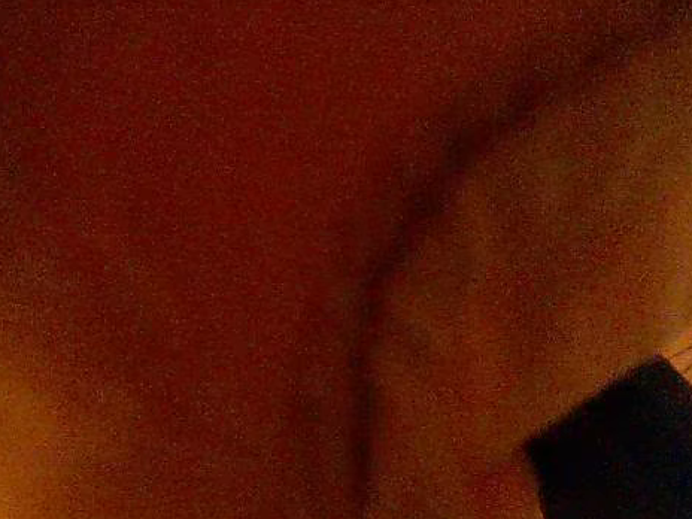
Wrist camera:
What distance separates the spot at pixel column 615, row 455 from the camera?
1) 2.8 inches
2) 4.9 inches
1)

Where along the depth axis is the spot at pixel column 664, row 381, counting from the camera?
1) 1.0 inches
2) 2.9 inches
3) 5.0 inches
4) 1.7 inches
2)

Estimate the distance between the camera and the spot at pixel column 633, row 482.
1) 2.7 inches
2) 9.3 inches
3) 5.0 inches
1)

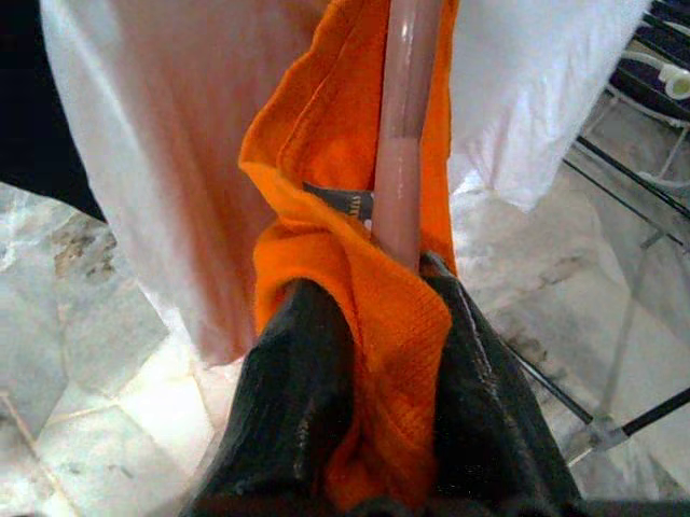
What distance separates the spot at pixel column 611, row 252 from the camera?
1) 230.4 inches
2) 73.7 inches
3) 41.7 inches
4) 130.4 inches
3)

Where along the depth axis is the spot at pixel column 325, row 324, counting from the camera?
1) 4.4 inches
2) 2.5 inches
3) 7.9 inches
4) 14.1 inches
2)

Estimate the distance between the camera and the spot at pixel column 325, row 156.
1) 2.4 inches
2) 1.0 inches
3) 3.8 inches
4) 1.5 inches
3)

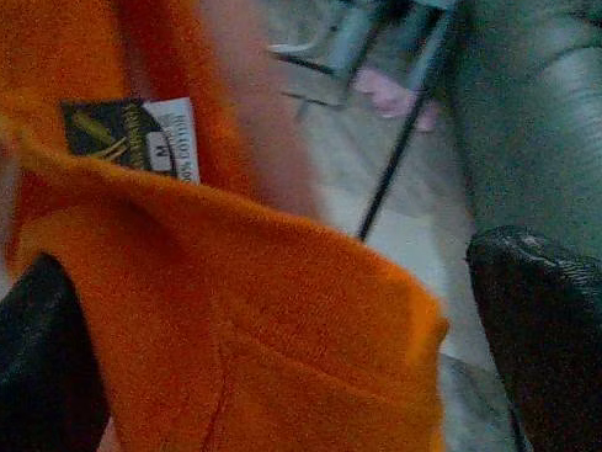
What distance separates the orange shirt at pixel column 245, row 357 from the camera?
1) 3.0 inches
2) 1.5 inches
1)

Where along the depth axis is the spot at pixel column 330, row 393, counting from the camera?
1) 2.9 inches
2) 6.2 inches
1)

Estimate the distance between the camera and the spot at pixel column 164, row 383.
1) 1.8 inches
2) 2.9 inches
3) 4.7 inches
2)

